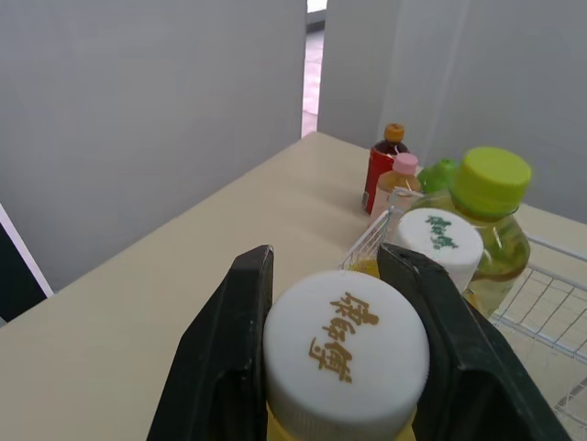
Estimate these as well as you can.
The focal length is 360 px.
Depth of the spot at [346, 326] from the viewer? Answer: 6.8 cm
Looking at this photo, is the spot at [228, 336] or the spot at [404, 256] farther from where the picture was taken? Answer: The spot at [404, 256]
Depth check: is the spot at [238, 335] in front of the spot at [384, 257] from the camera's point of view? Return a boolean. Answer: True
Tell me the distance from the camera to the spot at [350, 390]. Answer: 6.0 cm
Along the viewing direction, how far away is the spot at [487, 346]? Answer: 6.0 cm
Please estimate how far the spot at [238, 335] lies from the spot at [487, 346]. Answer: 4.2 cm
